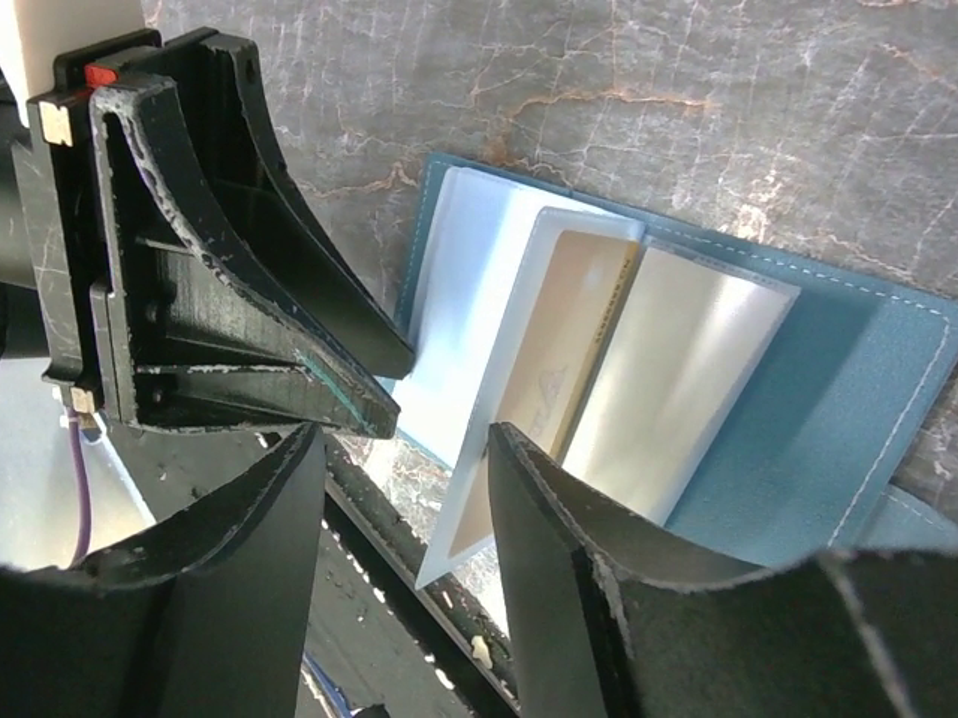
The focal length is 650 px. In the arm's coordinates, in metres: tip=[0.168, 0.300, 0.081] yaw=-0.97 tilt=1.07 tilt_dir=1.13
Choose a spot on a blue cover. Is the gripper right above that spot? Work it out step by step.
Blue cover: at (782, 497)
Going straight down, the gripper lands at: (564, 411)
Gap right in the image ≈ 0.061 m
Gap up in the image ≈ -0.017 m
Image right, in the arm's axes = (cos(yaw), sin(yaw)) = (cos(-0.97), sin(-0.97)) = (0.565, -0.825)
Image up, in the arm's axes = (-sin(yaw), cos(yaw)) = (0.825, 0.565)
Move = gap right × image right + gap up × image up = 0.061 × (0.565, -0.825) + (-0.017) × (0.825, 0.565) = (0.020, -0.060) m
Target = tip + move = (0.168, 0.300) + (0.020, -0.060) = (0.188, 0.240) m
Length of the move = √(0.020² + (-0.060)²) = 0.063 m
Lined up (within 0.02 m)? 0.063 ≥ 0.02, so no
